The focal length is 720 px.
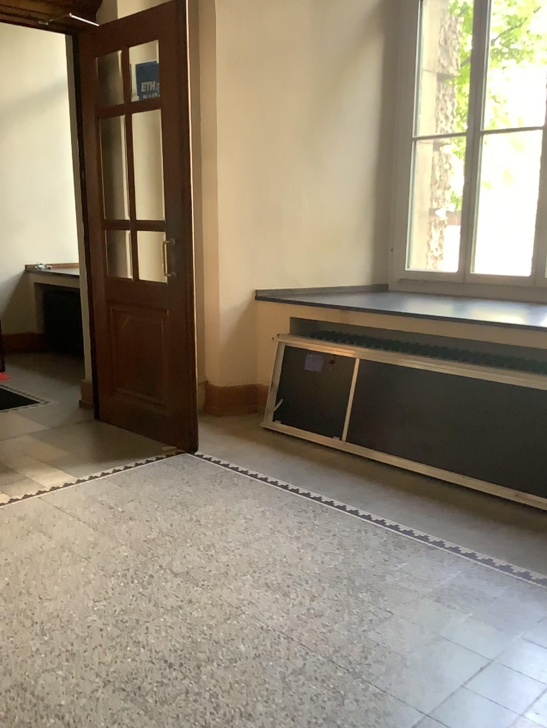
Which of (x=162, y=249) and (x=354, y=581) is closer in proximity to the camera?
(x=354, y=581)

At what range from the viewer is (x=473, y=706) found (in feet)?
7.21

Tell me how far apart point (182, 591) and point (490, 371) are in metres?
2.17

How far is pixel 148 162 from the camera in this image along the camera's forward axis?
4537 millimetres

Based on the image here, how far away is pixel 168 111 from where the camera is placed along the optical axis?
13.9 feet

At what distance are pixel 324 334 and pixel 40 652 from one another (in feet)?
9.79

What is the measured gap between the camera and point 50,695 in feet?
7.20

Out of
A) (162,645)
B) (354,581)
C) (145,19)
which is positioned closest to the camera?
(162,645)

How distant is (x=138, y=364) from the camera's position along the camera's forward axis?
478 cm

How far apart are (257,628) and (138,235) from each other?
9.39 ft

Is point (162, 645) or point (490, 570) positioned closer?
point (162, 645)

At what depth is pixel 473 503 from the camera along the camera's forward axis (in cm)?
378

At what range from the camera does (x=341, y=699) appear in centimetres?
222

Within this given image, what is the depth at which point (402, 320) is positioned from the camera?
462 centimetres

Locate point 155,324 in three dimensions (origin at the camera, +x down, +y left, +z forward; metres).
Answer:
(-0.26, 0.76, 4.60)

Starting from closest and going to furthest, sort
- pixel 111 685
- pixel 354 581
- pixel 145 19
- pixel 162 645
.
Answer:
pixel 111 685 → pixel 162 645 → pixel 354 581 → pixel 145 19

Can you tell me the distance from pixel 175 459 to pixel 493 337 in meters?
2.01

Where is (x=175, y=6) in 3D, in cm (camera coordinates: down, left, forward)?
(-204, 56, 413)

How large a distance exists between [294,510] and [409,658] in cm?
133

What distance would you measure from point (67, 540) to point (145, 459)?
116cm

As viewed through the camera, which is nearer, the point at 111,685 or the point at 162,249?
the point at 111,685

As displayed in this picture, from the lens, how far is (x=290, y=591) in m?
2.87

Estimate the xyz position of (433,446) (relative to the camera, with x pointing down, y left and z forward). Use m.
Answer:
(0.48, -0.93, 4.23)
